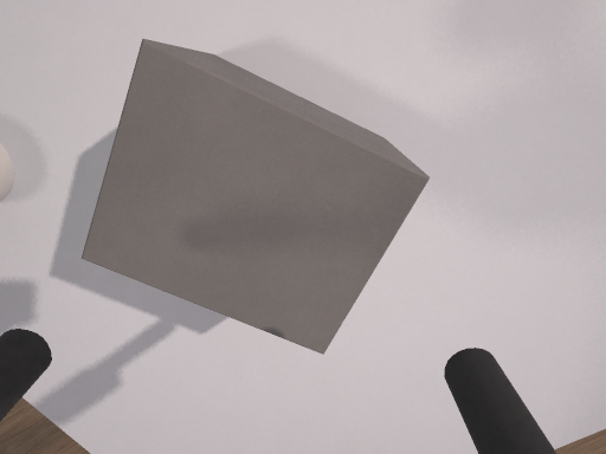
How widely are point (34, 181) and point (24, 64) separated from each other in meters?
0.06

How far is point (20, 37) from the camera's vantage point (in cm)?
19.7

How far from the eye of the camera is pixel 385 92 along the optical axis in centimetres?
20.2

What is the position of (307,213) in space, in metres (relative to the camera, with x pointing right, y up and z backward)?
(0.001, 0.005, -0.132)

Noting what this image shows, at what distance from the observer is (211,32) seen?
19.4 cm

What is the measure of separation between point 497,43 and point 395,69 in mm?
51

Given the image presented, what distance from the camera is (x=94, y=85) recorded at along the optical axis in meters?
0.20

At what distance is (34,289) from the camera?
0.25 m

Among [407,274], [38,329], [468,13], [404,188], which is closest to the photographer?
[404,188]

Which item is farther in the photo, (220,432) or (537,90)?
(220,432)

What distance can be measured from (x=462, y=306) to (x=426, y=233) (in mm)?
58

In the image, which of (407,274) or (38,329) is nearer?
(407,274)

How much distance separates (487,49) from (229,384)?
0.861 feet

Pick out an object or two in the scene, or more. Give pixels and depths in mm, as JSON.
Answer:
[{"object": "box", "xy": [246, 196], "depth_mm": 131}]

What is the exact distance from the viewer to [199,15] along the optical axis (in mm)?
192

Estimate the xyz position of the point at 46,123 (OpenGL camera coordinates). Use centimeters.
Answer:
(-14.1, 5.7, -21.3)

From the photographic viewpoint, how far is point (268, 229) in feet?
0.44

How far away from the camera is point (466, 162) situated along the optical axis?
0.21 meters
